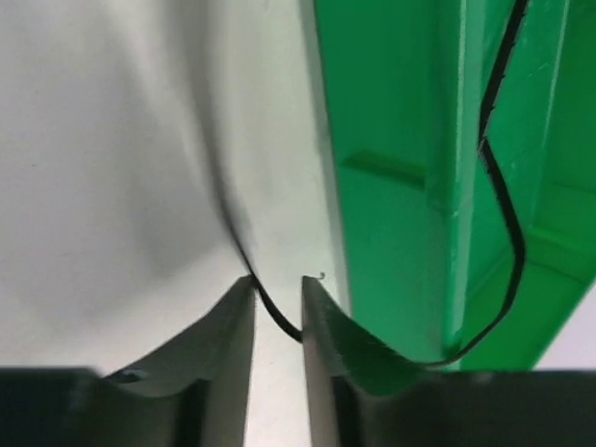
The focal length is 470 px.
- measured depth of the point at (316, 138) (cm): 18.6
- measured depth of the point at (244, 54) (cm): 15.2
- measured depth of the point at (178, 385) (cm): 6.6
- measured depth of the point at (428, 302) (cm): 17.5
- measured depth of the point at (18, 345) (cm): 12.6
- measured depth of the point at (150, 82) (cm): 13.2
